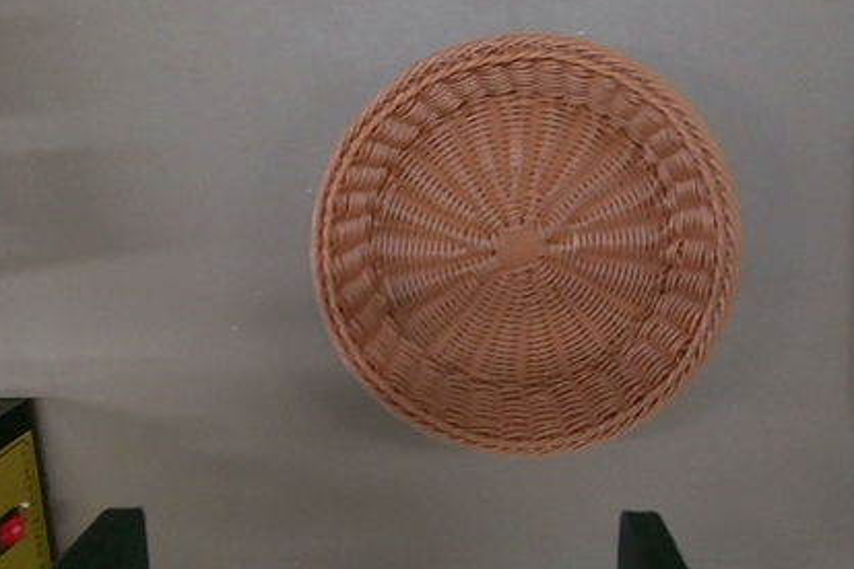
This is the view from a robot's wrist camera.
- At which pixel can you see a wicker basket, and how far away, in mm?
- column 527, row 242, 589 mm
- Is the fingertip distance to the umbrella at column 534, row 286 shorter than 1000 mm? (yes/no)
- No umbrella in view, so I can't say.
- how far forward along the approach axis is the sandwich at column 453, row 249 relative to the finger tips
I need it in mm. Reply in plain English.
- The camera can't see the sandwich from here.
